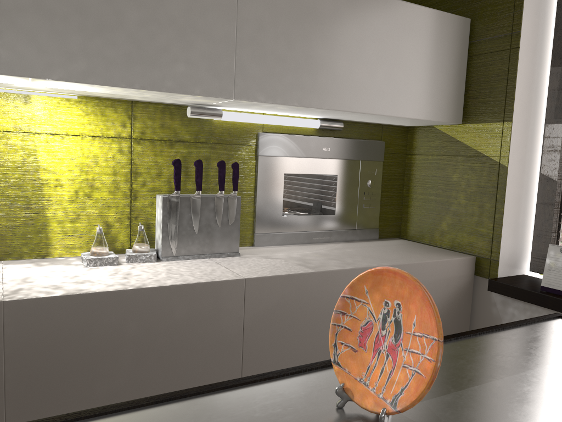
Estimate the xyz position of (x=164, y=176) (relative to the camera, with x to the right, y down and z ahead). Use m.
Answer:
(-0.43, -0.13, 1.80)

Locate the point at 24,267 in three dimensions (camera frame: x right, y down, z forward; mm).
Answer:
(-786, 174, 1494)

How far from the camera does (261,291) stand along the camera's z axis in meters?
1.52

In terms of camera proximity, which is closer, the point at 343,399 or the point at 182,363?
the point at 343,399

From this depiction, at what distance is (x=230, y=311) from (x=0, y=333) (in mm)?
605

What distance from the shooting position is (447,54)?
1.98m

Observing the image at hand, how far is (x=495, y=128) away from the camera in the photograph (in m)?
1.95

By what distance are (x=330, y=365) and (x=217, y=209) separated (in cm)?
106

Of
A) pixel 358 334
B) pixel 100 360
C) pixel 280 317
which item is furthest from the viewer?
pixel 280 317

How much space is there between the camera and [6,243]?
5.14ft

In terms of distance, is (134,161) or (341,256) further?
(341,256)

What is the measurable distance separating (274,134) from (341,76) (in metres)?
0.39

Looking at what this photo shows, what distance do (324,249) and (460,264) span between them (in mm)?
555

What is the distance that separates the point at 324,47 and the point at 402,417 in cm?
134

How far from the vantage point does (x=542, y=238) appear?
195cm

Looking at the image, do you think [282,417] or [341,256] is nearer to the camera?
[282,417]

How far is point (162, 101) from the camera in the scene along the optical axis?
66.5 inches

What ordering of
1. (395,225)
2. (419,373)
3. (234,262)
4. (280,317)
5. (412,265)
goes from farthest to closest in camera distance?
1. (395,225)
2. (412,265)
3. (234,262)
4. (280,317)
5. (419,373)

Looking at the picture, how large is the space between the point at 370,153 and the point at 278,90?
0.77m

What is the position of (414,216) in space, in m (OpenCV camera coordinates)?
(0.64, 0.03, 2.34)

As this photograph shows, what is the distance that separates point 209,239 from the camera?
175 cm

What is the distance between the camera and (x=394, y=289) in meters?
0.62

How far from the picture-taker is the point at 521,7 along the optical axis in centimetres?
184
